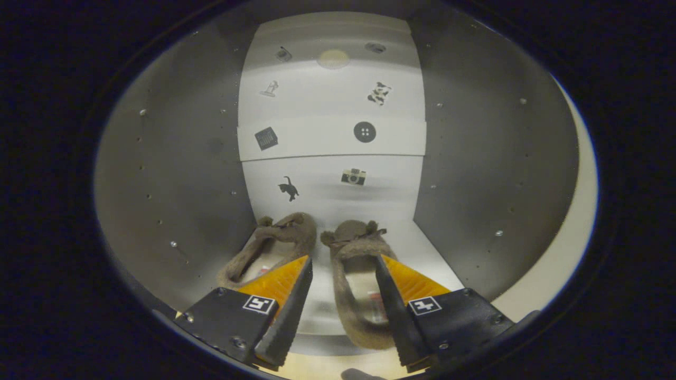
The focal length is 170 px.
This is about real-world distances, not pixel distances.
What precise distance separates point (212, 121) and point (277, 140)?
12.0 centimetres

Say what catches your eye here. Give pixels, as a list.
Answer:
- light wooden floor [548,274]
- open shoe cabinet [174,184]

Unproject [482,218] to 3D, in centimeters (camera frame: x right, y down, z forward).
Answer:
(16.7, 3.5, 14.9)

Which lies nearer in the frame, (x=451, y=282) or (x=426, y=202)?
(x=451, y=282)

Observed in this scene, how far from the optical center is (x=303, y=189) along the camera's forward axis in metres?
0.295

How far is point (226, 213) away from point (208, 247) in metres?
0.073

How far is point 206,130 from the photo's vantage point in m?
0.162

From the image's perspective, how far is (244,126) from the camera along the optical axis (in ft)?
0.788

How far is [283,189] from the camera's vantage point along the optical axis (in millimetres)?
293

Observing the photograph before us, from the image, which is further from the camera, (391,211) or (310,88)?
(391,211)

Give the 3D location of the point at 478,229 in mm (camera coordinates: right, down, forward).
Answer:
(168, 52, 154)

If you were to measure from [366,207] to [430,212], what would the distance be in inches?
4.68

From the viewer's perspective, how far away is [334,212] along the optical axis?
1.033 feet

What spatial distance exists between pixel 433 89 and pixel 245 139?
1.109ft

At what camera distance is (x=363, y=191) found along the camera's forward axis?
0.301 meters

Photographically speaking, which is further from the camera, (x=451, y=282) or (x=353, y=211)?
(x=353, y=211)

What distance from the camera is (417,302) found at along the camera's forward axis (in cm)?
6.2

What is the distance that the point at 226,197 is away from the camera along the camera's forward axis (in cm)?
22.5
